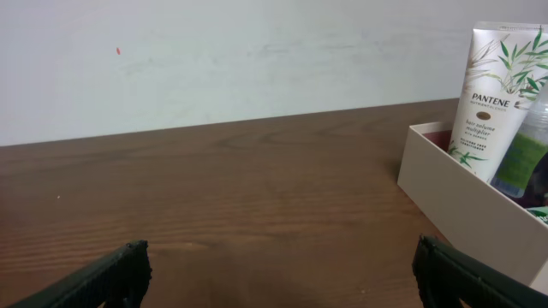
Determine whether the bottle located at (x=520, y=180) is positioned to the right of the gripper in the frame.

Yes.

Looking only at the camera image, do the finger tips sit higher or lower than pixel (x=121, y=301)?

In the camera image, the finger tips appear higher than pixel (x=121, y=301).

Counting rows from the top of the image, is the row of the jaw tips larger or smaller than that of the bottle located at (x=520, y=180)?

The row number is larger for the jaw tips.

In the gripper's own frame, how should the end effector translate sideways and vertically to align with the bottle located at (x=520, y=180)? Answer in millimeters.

The gripper should go 287 millimeters to the right and 98 millimeters down.

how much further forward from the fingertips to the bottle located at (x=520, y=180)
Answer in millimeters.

Close to 207 millimeters.

